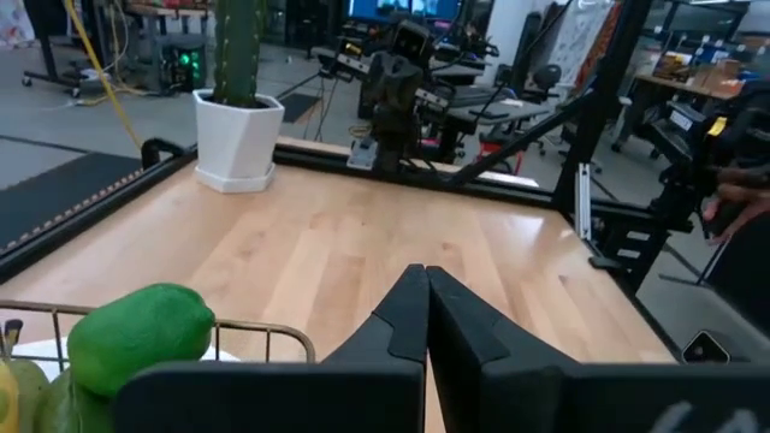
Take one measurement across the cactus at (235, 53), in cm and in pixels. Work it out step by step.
Actual size ≈ 6.1 cm
Edges: (215, 53), (259, 54)
Size in pixels = √((259 − 215)² + (54 − 53)²) = 44 px
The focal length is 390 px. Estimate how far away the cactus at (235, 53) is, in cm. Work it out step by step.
Depth = focal length × actual size ÷ size in pixels = 390 × 6.1 ÷ 44 = 54.1 cm
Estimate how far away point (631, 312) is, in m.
0.52
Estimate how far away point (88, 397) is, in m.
0.17
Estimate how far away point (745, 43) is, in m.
3.88
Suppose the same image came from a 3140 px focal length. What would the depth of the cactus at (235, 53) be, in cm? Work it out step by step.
Depth = focal length × actual size ÷ size in pixels = 3140 × 6.1 ÷ 44 = 435.3 cm
